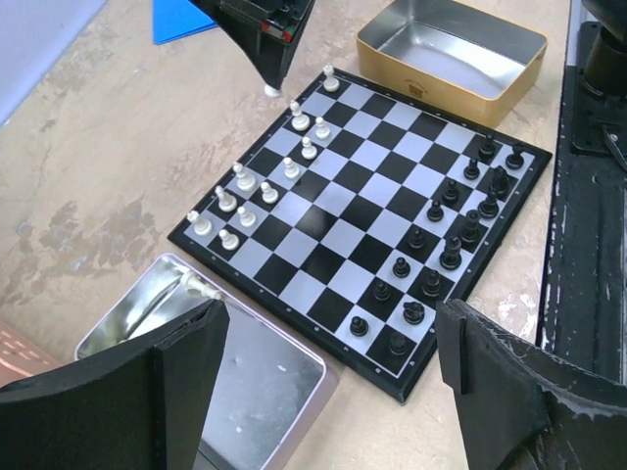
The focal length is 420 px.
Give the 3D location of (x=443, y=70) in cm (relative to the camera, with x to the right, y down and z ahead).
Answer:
(15.7, -19.8, 49.5)

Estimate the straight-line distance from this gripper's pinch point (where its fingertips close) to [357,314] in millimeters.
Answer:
219

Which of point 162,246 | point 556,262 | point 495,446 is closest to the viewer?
point 495,446

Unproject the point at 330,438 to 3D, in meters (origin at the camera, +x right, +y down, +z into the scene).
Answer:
(0.014, 0.162, 0.334)

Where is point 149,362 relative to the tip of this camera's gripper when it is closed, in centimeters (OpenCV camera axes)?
(-4.4, 0.1, -5.3)

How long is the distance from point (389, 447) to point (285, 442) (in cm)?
8.3

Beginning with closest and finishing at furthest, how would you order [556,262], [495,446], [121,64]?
[495,446] < [556,262] < [121,64]

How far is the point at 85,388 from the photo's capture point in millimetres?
75

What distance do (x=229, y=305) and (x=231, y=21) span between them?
0.790 ft

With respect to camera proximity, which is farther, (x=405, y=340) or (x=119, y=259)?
(x=119, y=259)

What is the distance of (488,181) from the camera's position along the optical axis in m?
0.393

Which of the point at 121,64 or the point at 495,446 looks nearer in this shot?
the point at 495,446

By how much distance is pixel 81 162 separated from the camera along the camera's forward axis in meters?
0.551

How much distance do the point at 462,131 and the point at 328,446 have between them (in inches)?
12.85

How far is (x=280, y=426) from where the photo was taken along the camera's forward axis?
0.344 meters

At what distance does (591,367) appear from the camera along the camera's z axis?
1.005ft

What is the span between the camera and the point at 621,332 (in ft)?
1.022

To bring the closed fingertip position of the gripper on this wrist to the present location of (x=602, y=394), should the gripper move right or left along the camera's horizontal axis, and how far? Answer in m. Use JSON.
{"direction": "right", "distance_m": 0.039}

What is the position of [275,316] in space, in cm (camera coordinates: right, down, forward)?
(-3.3, 7.4, 38.8)

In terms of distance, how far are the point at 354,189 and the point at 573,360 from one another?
9.71 inches

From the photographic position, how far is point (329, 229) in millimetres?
407

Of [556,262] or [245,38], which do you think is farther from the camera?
[556,262]

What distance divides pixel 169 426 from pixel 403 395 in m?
0.254

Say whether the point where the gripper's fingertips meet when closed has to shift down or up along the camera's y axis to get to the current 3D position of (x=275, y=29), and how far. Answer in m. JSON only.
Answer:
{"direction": "up", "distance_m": 0.157}

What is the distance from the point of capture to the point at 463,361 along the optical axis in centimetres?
11.7

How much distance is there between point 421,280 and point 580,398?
0.304m

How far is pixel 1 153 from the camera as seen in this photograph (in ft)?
1.938
